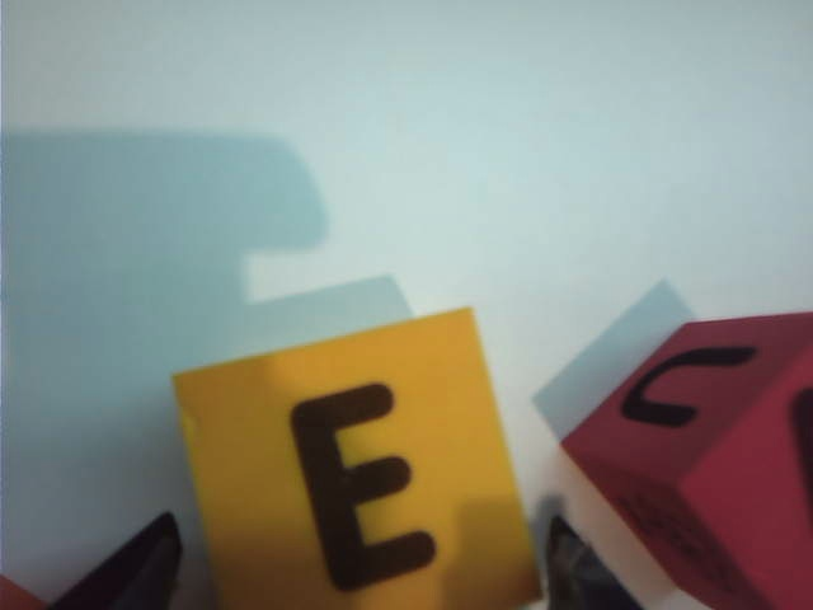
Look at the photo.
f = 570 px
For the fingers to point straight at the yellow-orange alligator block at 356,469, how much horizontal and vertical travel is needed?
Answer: 0.001 metres left / 0.011 metres up
